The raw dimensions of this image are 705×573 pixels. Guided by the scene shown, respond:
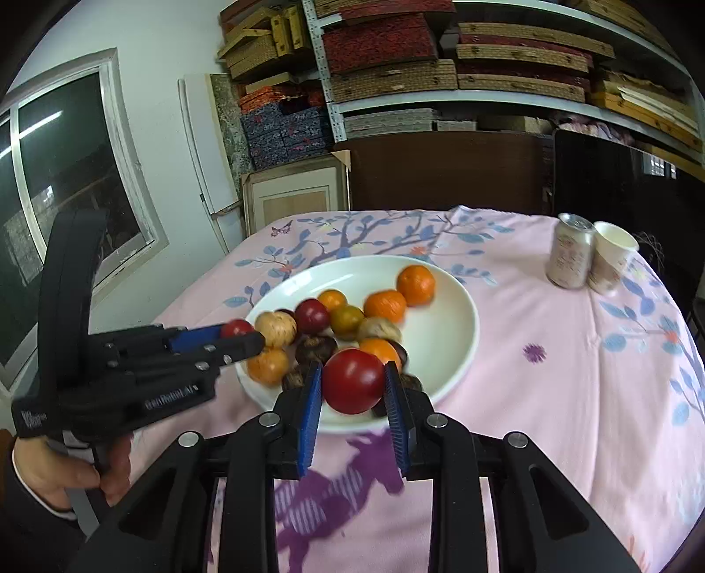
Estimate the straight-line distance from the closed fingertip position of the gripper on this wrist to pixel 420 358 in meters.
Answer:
0.141

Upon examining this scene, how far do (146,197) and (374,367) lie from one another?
1.389 m

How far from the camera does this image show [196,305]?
1.360ft

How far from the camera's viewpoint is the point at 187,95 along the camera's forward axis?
87.8 centimetres

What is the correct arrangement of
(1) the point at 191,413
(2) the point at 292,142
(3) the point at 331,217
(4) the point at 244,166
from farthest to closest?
(4) the point at 244,166, (2) the point at 292,142, (3) the point at 331,217, (1) the point at 191,413

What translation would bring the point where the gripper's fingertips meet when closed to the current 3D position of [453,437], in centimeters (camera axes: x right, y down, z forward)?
(2.7, 0.2, -6.2)

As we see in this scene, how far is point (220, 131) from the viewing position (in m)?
1.139

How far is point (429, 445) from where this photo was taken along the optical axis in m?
0.069

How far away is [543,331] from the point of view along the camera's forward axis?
0.814ft

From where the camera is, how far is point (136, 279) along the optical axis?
949 mm

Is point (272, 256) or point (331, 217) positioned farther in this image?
point (331, 217)

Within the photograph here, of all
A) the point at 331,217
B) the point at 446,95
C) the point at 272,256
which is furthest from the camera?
the point at 446,95

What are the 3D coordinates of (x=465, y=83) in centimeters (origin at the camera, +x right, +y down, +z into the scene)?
(42.1, -82.3, 72.1)

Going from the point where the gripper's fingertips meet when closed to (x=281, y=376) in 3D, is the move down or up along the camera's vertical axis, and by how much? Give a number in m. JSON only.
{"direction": "down", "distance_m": 0.035}

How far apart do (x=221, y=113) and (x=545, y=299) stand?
164.3cm

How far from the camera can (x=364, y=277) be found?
36.8cm

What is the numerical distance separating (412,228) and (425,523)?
1.492ft

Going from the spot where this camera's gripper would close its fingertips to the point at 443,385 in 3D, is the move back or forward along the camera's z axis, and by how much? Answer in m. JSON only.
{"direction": "forward", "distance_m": 0.064}

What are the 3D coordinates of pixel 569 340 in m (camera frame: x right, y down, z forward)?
(0.236, 0.043, 0.227)

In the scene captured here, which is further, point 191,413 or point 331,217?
point 331,217

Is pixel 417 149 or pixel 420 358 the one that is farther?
pixel 417 149

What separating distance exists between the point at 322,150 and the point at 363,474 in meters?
1.363

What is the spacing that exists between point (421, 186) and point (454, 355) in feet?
3.180

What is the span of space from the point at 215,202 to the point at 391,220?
117.7 centimetres

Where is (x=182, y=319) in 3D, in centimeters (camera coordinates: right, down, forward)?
(-28.8, 3.1, 39.0)

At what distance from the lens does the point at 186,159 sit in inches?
40.91

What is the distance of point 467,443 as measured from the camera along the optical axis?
6.4 cm
